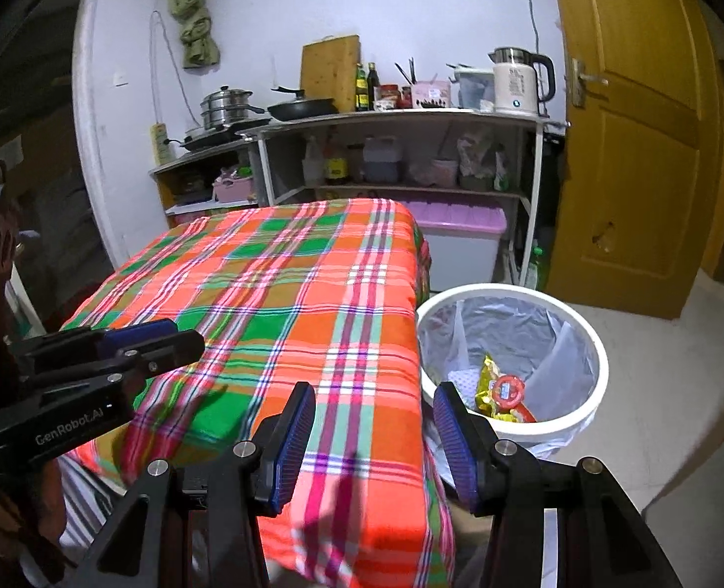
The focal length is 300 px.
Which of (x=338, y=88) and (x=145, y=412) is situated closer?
(x=145, y=412)

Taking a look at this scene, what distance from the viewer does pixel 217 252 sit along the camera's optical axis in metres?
0.477

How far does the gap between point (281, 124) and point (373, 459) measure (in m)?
1.133

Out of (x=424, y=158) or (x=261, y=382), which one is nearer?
(x=261, y=382)

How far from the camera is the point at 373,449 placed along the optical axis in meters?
0.177

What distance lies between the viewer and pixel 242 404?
0.689 ft

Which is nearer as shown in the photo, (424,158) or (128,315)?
(128,315)

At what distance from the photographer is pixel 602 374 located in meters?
0.240

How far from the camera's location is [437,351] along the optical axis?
410mm

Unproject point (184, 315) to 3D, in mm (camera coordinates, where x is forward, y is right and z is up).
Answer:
(326, -217, -24)

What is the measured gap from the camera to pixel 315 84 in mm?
1206

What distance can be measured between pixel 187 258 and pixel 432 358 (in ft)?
1.465

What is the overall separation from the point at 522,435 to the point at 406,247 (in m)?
0.296

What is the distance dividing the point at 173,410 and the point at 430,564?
0.224 metres

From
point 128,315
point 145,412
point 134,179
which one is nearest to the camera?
point 145,412

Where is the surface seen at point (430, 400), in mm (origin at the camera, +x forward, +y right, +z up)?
(263, 63, -98)

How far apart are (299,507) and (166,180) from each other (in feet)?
5.636

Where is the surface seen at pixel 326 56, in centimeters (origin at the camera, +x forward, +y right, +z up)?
(112.6, -17.8, 114.9)

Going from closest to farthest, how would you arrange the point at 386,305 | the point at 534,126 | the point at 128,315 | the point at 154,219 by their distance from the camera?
1. the point at 386,305
2. the point at 128,315
3. the point at 534,126
4. the point at 154,219

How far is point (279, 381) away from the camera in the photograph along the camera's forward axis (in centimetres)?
22.9

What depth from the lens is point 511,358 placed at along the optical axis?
0.431 m

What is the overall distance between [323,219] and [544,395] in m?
0.475

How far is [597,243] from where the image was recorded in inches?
35.94
